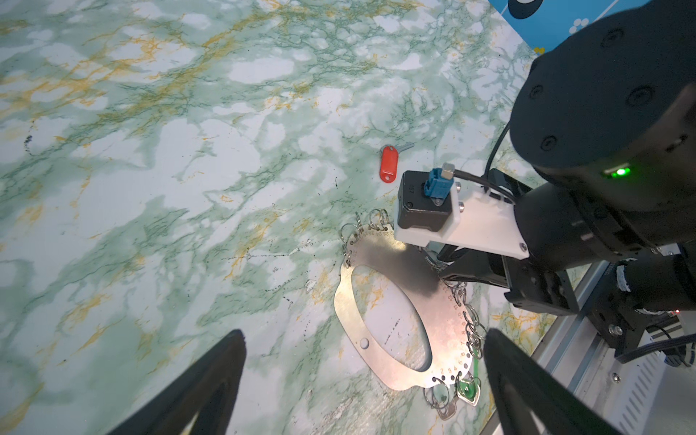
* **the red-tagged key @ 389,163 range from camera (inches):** 12
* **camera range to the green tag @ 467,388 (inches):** 10
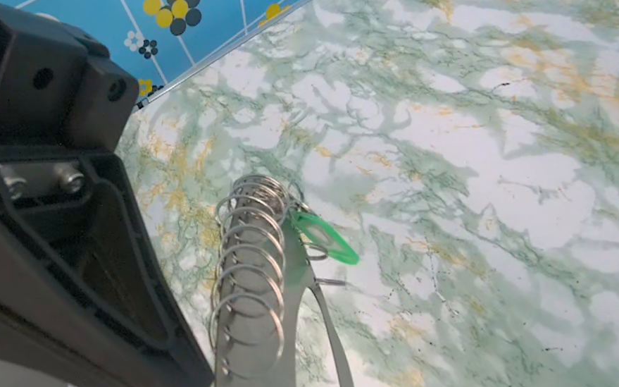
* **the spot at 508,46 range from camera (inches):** 25
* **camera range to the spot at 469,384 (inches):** 17
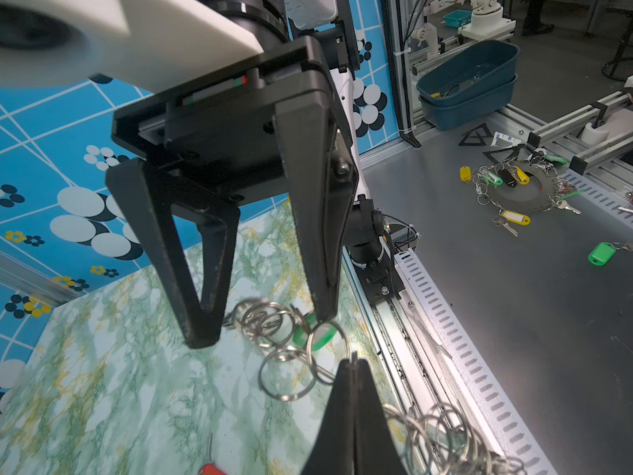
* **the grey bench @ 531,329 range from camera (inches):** 16
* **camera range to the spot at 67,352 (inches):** 23
